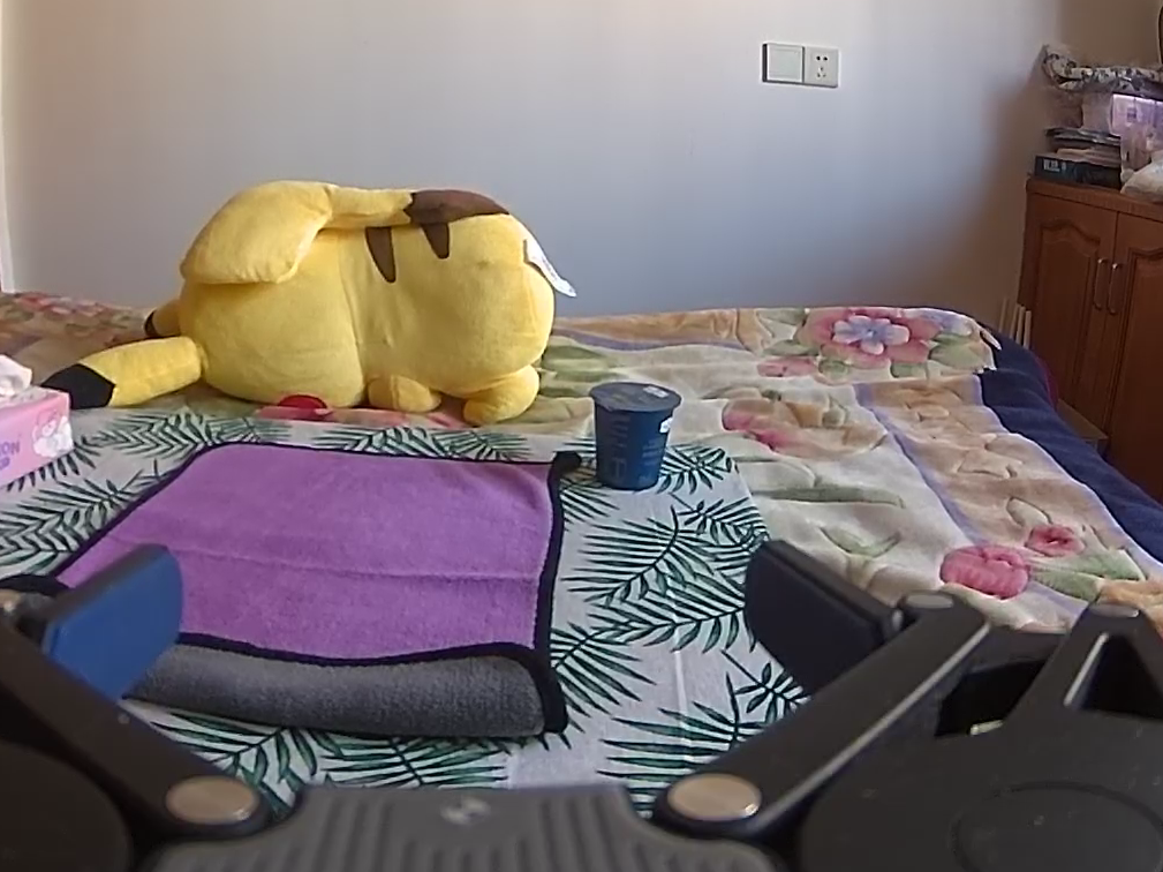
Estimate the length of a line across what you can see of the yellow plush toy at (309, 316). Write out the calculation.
Real size ≈ 21.2 cm
Edge pixels: (307, 395), (315, 184)
Size in the image = √((315 − 307)² + (395 − 184)²) = 211 px
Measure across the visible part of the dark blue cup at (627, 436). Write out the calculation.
Real size ≈ 5.3 cm
Edge pixels: (595, 436), (667, 436)
Size in the image = 667 − 595 = 72 px
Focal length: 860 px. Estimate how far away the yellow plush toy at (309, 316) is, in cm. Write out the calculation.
Depth = focal length × real size / size in the image = 860 × 21.2 / 211 = 86.4 cm
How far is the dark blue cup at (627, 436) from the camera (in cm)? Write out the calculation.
Depth = focal length × real size / size in the image = 860 × 5.3 / 72 = 63.3 cm
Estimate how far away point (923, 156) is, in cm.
164.8
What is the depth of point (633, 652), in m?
0.416
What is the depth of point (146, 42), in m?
1.800
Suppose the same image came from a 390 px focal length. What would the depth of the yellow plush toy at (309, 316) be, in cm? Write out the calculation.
Depth = focal length × real size / size in the image = 390 × 21.2 / 211 = 39.2 cm
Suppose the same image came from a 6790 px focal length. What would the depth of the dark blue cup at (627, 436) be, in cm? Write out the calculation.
Depth = focal length × real size / size in the image = 6790 × 5.3 / 72 = 499.8 cm
